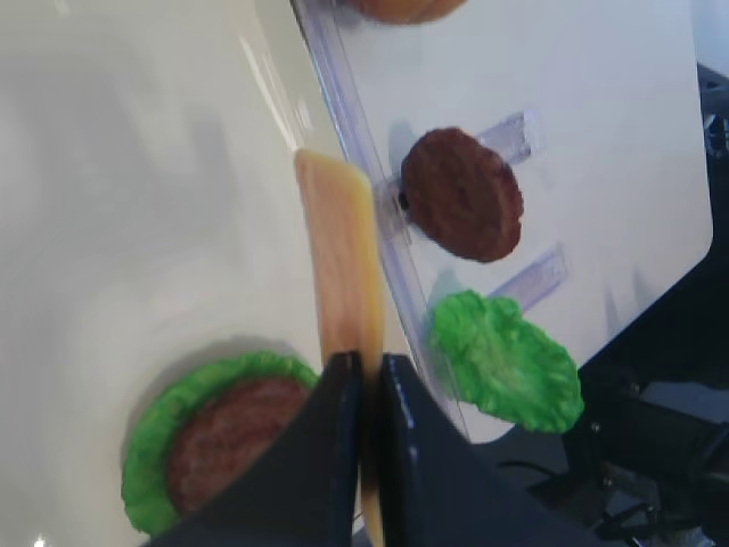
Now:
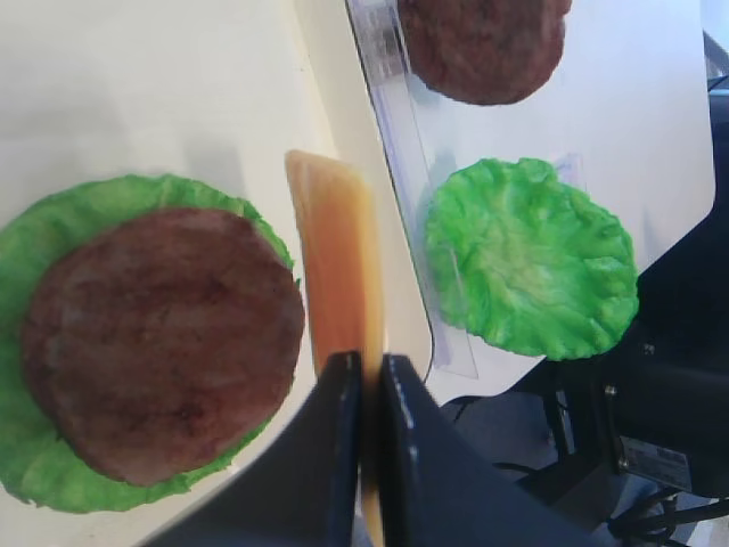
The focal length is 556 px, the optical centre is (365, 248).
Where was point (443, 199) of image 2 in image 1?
[442, 312]
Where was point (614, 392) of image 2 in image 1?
[598, 428]
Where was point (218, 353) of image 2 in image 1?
hidden
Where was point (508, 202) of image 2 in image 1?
[489, 322]
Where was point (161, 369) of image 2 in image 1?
hidden
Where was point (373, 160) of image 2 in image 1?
[385, 300]
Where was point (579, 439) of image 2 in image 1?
[572, 461]
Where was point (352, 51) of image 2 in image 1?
hidden
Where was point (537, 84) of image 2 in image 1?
[501, 258]
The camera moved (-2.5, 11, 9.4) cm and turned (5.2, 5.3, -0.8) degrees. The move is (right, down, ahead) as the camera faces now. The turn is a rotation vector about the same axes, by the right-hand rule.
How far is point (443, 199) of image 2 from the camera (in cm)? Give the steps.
Same point in image 1: (442, 312)
Lens distortion: small
Without the rotation = (442, 312) rotated by (-5.2, -5.3, 0.8) degrees = (390, 364)
Parallax in y = 364 − 199 = 165 px
Pixels from centre = 364 − 248 = 116 px
Depth = (focal length × move down − pixels from centre × move ahead) ÷ parallax = (556 × 11 − 116 × 9.4) ÷ 165 = (6116 − 1090.4) ÷ 165 = 5025.6 ÷ 165 = 30.5 cm
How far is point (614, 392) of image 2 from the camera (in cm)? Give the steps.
Same point in image 1: (598, 428)
Lens distortion: small
Without the rotation = (598, 428) rotated by (-5.2, -5.3, 0.8) degrees = (544, 481)
Parallax in y = 481 − 392 = 89 px
Pixels from centre = 481 − 248 = 233 px
Depth = (focal length × move down − pixels from centre × move ahead) ÷ parallax = (556 × 11 − 233 × 9.4) ÷ 89 = (6116 − 2190.2) ÷ 89 = 3925.8 ÷ 89 = 44.1 cm
